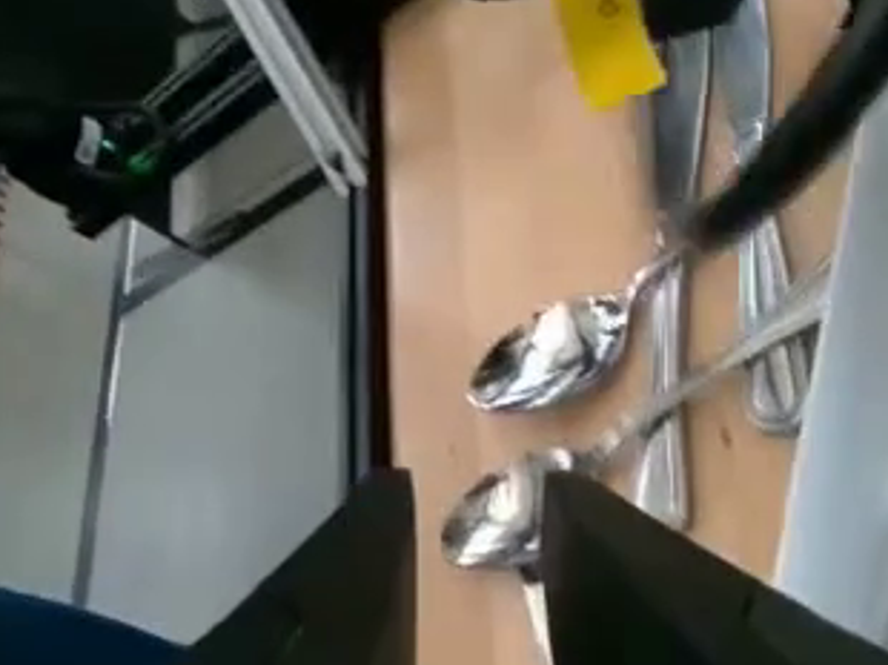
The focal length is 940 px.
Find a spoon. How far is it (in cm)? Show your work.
Location: (545, 362)
Edges: (567, 302), (604, 376)
Size in the image = sqrt((604 - 567)^2 + (376 - 302)^2) = 83 px
True size ≈ 3.0 cm
Depth = focal length * true size / size in the image = 940 * 3.0 / 83 = 34.0 cm
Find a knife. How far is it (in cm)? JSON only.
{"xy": [749, 67], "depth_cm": 33.3}
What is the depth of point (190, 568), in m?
1.916
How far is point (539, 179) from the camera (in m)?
0.394
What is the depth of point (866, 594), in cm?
23.9
